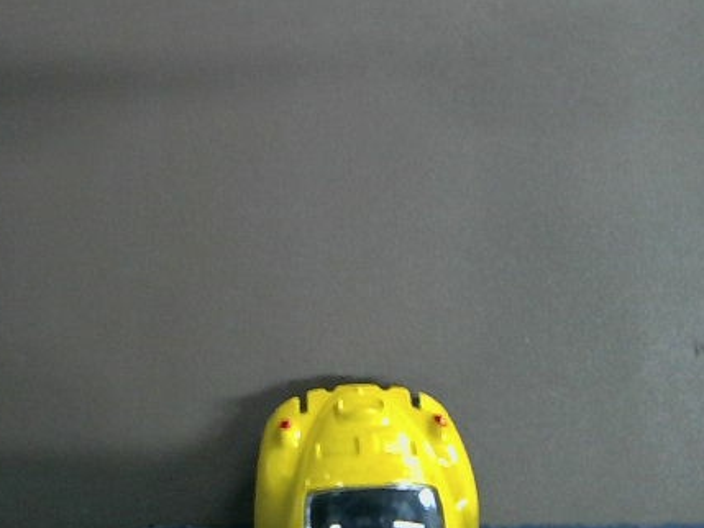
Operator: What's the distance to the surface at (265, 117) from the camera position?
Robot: about 0.18 metres
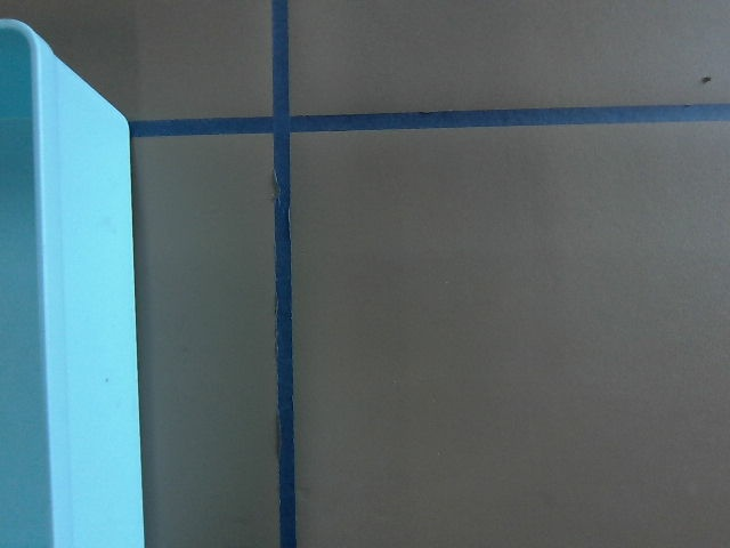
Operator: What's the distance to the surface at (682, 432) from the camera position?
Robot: about 0.32 metres
